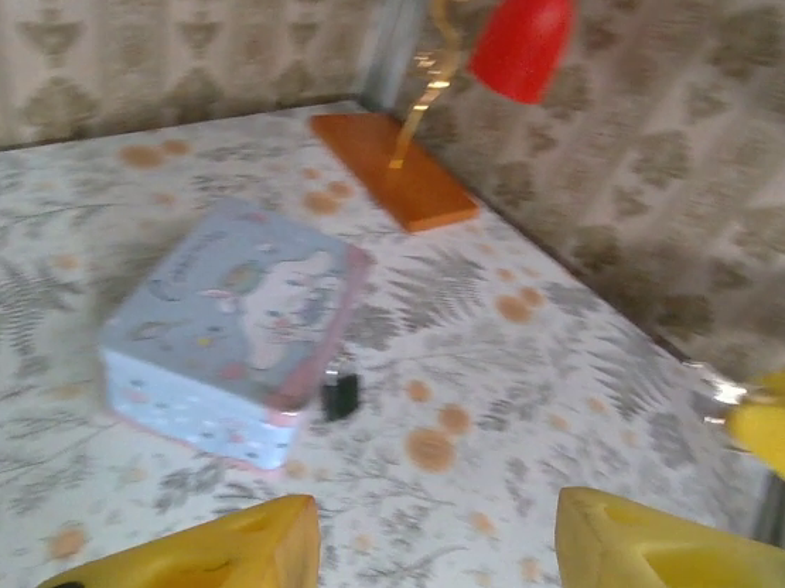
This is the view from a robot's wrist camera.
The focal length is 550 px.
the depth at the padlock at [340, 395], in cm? Roughly 41.3 centimeters from the viewpoint.
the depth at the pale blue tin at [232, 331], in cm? Roughly 34.5 centimeters from the viewpoint.
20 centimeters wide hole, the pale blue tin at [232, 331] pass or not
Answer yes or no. Yes
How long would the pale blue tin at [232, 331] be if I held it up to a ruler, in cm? Looks like 18.4 centimeters.
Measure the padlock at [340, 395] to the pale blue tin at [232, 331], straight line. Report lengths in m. Looks like 0.101 meters.
